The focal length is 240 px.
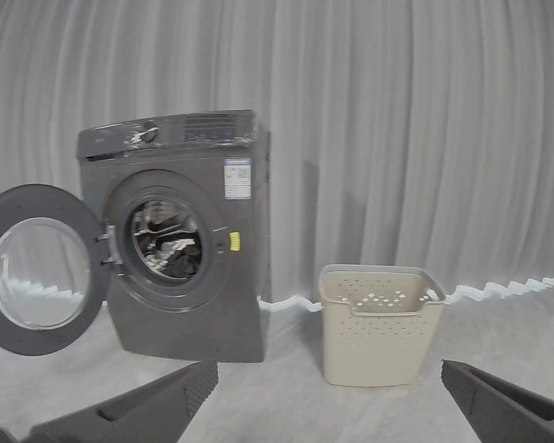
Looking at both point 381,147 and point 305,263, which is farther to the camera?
point 305,263

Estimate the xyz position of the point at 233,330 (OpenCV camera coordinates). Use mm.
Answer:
(-156, 366, 776)

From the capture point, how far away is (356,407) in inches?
22.99

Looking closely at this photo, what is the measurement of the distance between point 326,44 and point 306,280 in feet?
3.595

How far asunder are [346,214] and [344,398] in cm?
77.1

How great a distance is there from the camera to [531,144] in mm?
847

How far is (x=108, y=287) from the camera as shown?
0.780 meters

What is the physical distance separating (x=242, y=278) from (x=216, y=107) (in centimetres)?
80.8

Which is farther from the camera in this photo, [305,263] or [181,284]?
[305,263]

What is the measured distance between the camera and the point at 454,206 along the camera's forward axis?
100.1cm

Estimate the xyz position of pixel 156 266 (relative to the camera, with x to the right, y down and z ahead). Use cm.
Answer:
(-45.8, 16.2, 87.1)

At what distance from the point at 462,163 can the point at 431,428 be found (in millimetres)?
1133

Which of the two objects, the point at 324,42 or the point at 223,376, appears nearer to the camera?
the point at 223,376

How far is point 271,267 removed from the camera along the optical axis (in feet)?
3.813

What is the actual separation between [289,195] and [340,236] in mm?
314

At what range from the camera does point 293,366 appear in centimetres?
79.5

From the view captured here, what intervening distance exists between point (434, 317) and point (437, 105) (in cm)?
94.5

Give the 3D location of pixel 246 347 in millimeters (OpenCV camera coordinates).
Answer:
(-121, 439, 790)

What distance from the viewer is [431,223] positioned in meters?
1.034

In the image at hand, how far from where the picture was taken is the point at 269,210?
1.082 metres

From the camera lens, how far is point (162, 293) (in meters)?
0.771
